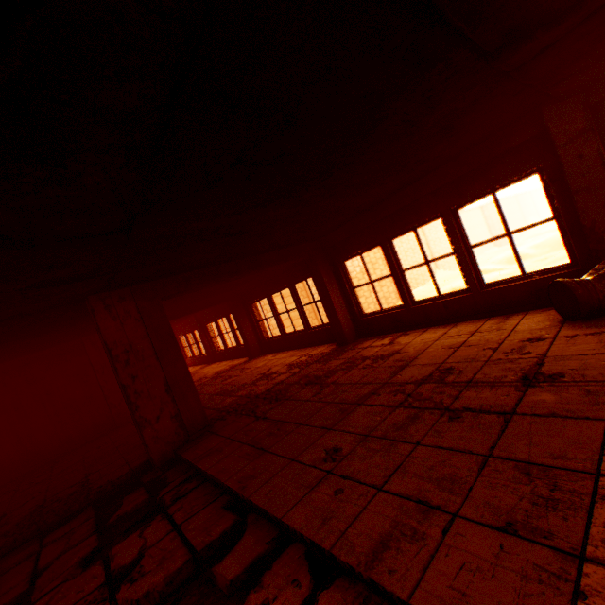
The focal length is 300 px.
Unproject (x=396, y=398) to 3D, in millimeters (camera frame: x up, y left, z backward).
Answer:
(-1108, -1086, -3494)

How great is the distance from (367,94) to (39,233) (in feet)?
8.58

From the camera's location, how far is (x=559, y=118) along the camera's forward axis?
12.5 ft

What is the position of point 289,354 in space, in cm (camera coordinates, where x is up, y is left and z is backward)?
(-157, 38, -908)

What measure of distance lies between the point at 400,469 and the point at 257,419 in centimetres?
277

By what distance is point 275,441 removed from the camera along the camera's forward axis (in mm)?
3596

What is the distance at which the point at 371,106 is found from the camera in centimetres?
231

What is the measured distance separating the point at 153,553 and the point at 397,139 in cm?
447

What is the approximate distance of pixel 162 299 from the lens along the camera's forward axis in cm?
521

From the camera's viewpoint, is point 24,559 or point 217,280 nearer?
point 24,559

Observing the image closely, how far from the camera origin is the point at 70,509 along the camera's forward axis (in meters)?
4.04

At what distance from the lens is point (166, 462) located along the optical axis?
4574mm

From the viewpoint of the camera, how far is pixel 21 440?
286 inches

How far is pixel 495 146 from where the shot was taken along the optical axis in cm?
443

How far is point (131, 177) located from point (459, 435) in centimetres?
309

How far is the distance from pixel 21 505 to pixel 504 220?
9.03 m

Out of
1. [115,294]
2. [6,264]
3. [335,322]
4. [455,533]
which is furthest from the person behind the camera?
[335,322]

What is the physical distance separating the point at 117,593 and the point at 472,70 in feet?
15.9

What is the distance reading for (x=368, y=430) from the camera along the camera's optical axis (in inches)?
119

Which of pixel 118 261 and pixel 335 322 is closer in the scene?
pixel 118 261

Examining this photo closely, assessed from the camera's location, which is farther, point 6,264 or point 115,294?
point 115,294

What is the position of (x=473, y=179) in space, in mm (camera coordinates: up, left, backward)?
(1986, -2748, -4871)

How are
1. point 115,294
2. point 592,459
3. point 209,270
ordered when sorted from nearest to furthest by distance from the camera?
1. point 592,459
2. point 115,294
3. point 209,270
